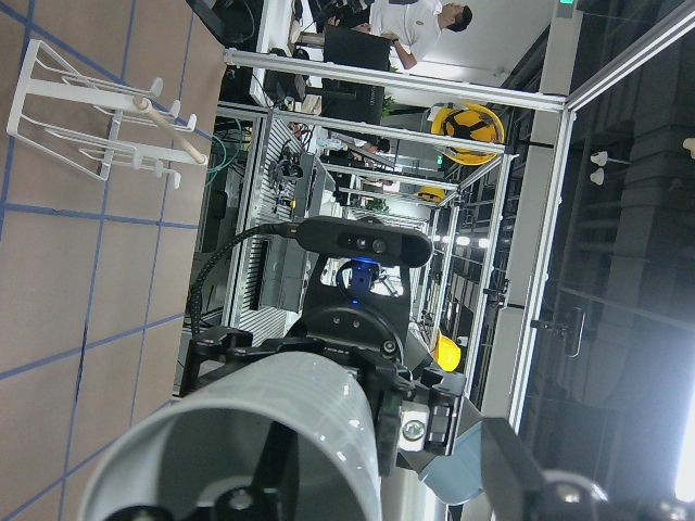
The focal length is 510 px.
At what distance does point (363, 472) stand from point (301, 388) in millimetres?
31

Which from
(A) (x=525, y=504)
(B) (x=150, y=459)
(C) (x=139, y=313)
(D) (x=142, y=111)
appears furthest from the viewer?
(C) (x=139, y=313)

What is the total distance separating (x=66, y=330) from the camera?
852 millimetres

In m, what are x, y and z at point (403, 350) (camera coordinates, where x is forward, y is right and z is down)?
(0.269, 0.025, 0.048)

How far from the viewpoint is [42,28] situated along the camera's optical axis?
2.287 ft

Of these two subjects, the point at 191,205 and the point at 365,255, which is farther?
the point at 191,205

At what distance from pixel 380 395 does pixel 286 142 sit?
220.6 cm

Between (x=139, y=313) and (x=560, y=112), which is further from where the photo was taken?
(x=560, y=112)

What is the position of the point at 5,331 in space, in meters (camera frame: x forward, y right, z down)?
(0.707, -0.490, 0.101)

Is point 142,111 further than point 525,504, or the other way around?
point 142,111

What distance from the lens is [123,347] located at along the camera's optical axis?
1064mm

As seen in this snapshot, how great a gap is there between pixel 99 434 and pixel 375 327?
0.971 metres

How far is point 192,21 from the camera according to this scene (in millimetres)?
1152

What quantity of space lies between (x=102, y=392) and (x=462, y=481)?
31.79 inches

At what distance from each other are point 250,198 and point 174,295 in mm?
779

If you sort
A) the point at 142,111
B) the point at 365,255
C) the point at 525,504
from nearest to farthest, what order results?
the point at 525,504, the point at 365,255, the point at 142,111

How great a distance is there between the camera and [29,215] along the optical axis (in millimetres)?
724

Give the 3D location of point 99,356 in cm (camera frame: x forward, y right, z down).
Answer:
(97.4, -49.3, 18.6)

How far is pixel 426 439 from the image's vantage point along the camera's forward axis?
21.5 centimetres

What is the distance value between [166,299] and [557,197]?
1.036 m

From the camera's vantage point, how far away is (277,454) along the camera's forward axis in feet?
0.424

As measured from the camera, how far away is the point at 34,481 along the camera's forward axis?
32.28 inches

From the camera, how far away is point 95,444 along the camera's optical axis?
1004 mm
